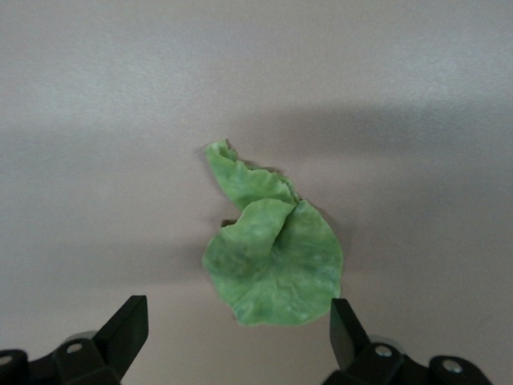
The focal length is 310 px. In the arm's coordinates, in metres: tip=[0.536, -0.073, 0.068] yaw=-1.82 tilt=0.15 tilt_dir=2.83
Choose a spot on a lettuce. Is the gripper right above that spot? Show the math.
Lettuce: at (273, 264)
Where the gripper would land: (244, 266)
Offset right in the picture ≈ 0.021 m
Offset up in the picture ≈ -0.004 m
Picture right, in the arm's axes = (cos(yaw), sin(yaw)) = (cos(-1.82), sin(-1.82)) = (-0.247, -0.969)
Picture up, in the arm's axes = (-sin(yaw), cos(yaw)) = (0.969, -0.247)
Move = offset right × picture right + offset up × picture up = 0.021 × (-0.247, -0.969) + (-0.004) × (0.969, -0.247) = (-0.009, -0.019) m
New position = tip + move = (0.536, -0.073) + (-0.009, -0.019) = (0.527, -0.092) m
Length of the move = √((-0.009)² + (-0.019)²) = 0.021 m
Lined up (within 0.02 m)? 0.021 ≥ 0.02, so no
